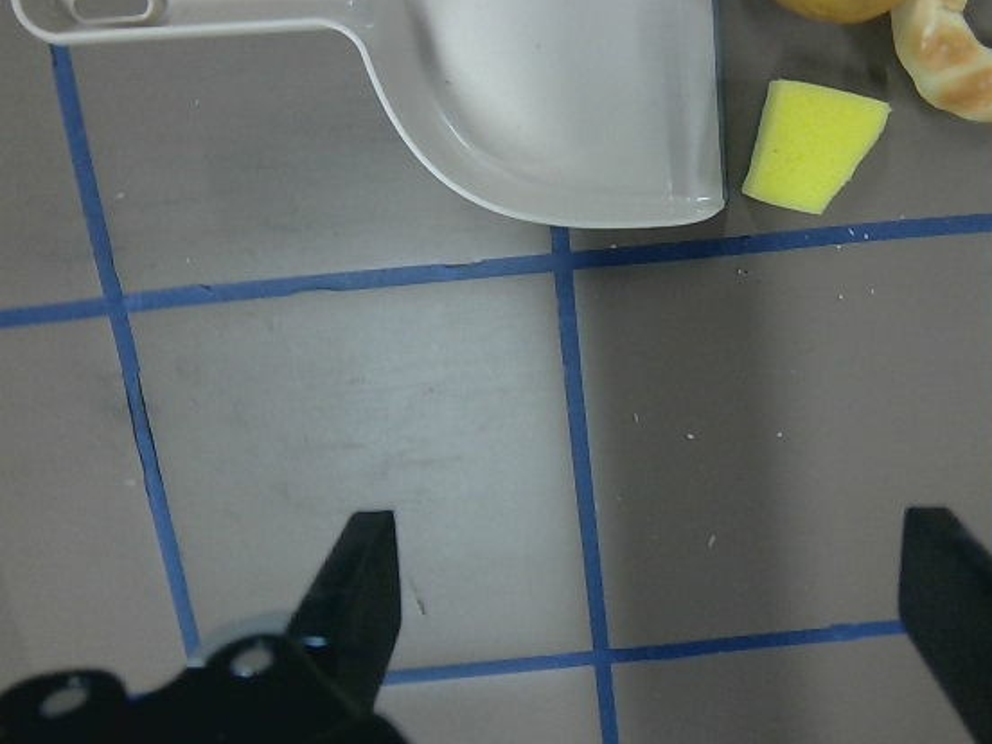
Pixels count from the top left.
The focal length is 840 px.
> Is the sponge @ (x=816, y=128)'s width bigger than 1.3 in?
Yes.
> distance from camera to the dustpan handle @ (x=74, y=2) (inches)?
13.2 in.
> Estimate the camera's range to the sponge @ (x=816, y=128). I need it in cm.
40.7 cm.
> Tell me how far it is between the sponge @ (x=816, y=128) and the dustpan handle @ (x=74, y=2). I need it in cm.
32.6 cm.
